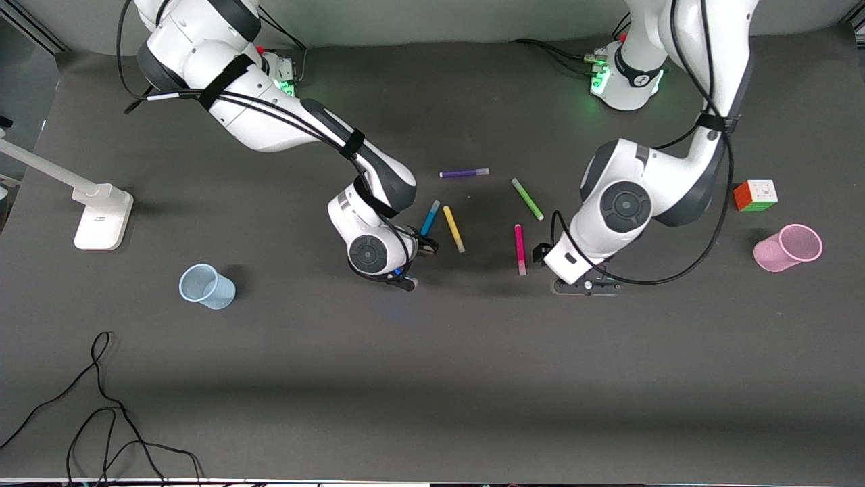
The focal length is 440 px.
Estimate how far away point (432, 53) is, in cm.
131.4
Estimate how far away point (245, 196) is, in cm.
118.6
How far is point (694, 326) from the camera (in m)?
1.01
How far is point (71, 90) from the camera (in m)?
1.34
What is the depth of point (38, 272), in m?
1.14
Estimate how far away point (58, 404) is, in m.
1.02
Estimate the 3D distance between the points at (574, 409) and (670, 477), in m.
0.22
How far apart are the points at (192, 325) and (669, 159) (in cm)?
106.3
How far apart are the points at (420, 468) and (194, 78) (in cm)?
84.3
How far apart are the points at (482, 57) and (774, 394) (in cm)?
111.3
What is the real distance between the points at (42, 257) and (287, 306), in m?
0.68
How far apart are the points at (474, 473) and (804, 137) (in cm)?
120.7
